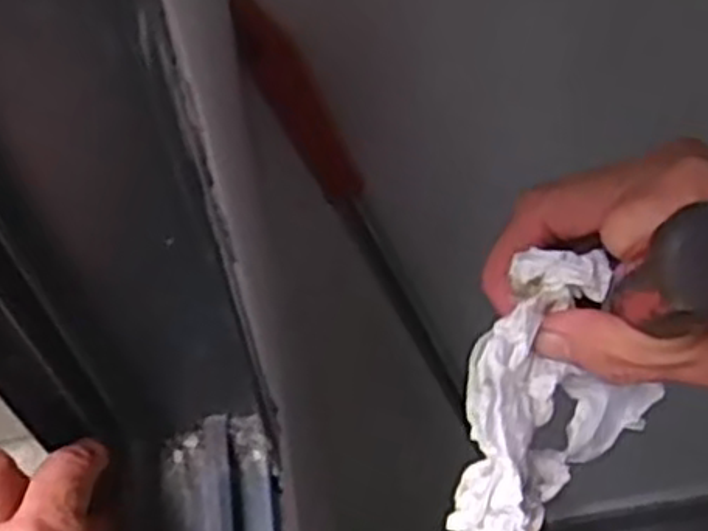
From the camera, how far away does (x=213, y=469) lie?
1.237 ft

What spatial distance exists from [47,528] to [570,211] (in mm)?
186

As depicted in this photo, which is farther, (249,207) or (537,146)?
(537,146)

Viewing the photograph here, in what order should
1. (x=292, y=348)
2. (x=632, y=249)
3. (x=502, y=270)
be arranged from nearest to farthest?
(x=632, y=249) < (x=502, y=270) < (x=292, y=348)

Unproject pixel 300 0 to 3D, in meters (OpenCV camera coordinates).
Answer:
(-0.030, -0.151, 0.548)

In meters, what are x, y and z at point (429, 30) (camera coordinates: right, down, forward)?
(0.043, -0.136, 0.549)

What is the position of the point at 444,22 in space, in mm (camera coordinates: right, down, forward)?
(52, -139, 544)

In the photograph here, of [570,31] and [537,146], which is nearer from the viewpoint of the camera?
[570,31]

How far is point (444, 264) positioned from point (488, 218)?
4.5cm

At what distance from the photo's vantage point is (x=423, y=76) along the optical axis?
57.5cm

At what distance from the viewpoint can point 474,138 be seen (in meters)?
0.599

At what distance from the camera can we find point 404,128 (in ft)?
1.963

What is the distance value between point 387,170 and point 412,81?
0.064 meters

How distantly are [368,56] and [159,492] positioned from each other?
0.959ft

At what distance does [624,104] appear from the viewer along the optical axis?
0.559 metres

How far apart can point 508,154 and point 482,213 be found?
0.155 ft

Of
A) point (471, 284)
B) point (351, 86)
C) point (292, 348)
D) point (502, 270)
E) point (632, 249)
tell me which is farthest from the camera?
point (292, 348)

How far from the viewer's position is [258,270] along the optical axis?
0.564 metres

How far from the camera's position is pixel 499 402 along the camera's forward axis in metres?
0.286

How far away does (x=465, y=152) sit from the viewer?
606 mm

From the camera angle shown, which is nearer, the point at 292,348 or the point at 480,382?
the point at 480,382

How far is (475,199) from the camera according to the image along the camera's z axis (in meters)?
0.624

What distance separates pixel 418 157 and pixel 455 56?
7.6 centimetres
